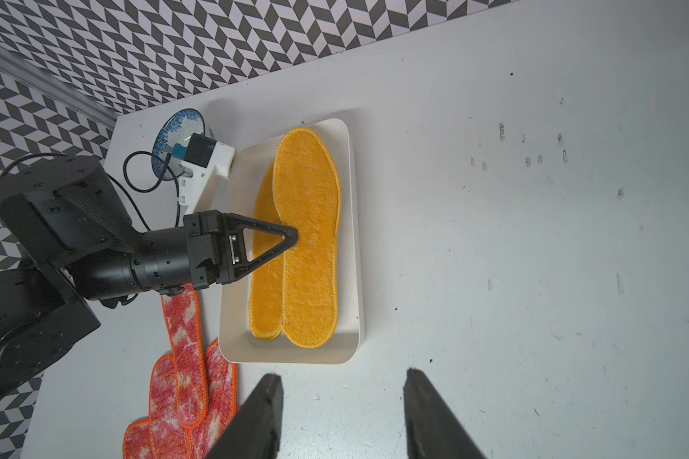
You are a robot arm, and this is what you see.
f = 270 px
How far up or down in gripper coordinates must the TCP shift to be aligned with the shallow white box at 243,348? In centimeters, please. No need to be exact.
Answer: 20cm down
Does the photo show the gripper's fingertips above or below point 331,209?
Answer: below
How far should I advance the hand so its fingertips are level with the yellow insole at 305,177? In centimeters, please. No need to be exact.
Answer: 25cm
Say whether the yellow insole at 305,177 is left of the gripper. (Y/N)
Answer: Y
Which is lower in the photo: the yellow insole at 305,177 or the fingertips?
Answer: the fingertips
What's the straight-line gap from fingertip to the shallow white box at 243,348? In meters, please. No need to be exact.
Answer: 0.29m
